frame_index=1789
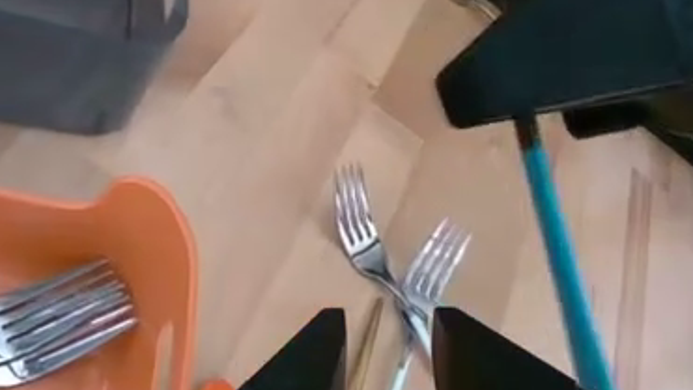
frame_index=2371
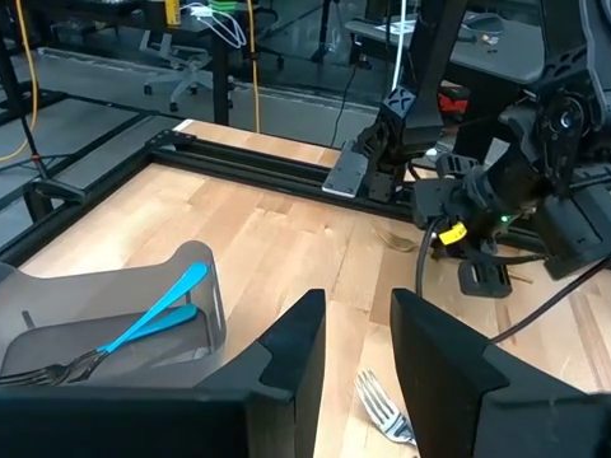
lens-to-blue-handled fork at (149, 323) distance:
38.1 centimeters
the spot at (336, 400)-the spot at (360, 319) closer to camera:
the spot at (336, 400)
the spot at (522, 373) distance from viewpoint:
6.1 centimeters
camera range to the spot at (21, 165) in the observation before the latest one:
27.7 centimeters
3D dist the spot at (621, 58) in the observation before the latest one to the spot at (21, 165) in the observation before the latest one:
26.3 centimeters
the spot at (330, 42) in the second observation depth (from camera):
354.8 centimeters
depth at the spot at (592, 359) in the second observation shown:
42.6 centimeters
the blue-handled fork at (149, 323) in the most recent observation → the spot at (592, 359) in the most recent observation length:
45.6 centimeters
